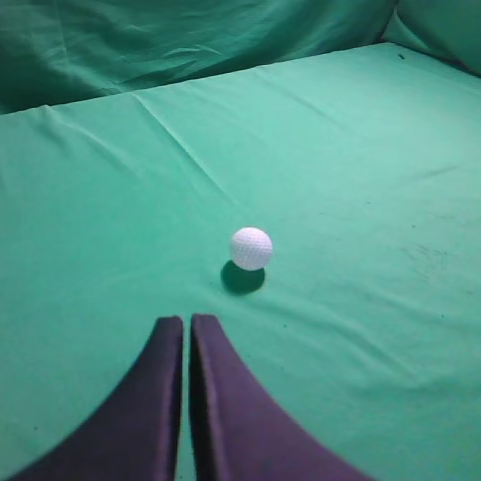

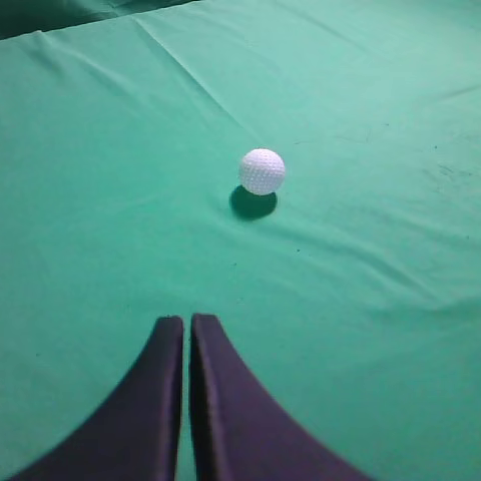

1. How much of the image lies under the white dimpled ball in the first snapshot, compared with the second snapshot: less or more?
less
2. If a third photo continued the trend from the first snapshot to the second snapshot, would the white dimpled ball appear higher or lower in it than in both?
higher
